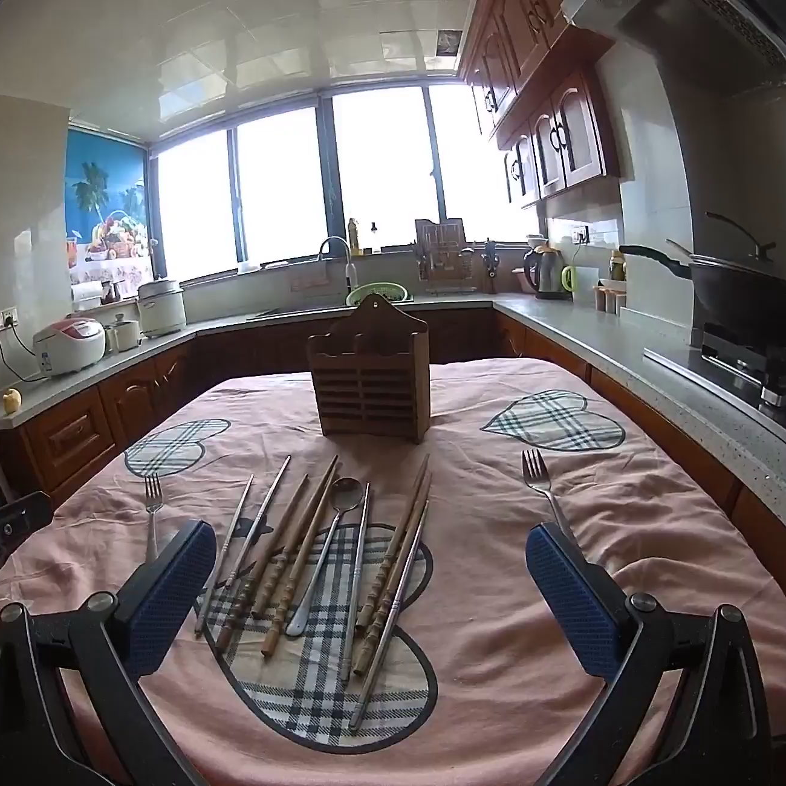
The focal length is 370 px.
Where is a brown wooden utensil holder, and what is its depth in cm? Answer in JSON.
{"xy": [370, 378], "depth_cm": 44.0}
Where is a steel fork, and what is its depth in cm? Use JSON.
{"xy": [153, 511], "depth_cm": 34.5}
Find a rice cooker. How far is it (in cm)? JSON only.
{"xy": [71, 345], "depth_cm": 103.5}
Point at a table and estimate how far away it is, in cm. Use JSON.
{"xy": [633, 545], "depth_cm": 22.5}
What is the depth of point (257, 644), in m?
0.203
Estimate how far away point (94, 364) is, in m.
1.151
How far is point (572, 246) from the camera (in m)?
1.749
